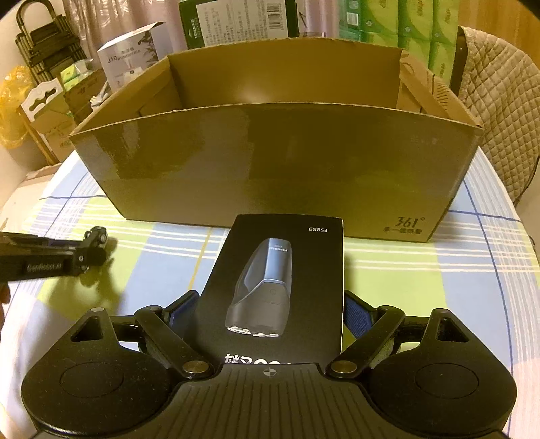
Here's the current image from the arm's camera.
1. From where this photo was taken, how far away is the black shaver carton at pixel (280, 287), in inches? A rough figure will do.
5
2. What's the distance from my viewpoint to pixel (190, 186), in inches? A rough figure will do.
8
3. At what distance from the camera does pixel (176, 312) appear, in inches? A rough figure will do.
4
